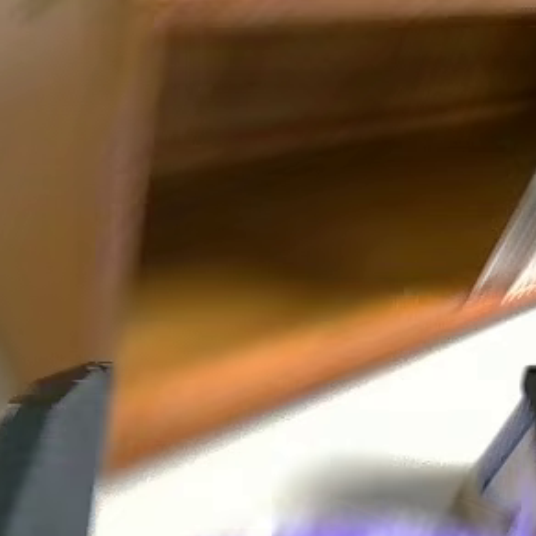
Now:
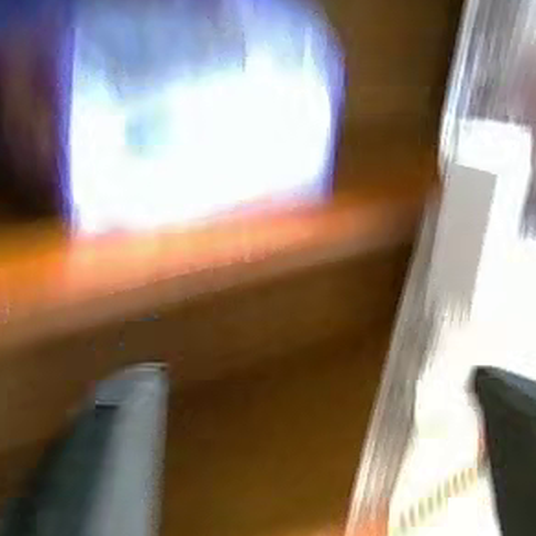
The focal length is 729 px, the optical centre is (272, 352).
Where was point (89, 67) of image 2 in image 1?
out of view
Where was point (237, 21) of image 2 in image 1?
out of view
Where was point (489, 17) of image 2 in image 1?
out of view
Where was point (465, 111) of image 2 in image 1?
out of view
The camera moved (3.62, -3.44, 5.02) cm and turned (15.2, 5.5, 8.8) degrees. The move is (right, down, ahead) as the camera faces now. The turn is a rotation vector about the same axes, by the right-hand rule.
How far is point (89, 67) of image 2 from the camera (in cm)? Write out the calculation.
Same point in image 1: out of view, so can't triangulate
Estimated depth ≈ 16.3 cm
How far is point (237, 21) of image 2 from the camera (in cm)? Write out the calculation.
Same point in image 1: out of view, so can't triangulate
Estimated depth ≈ 18.4 cm
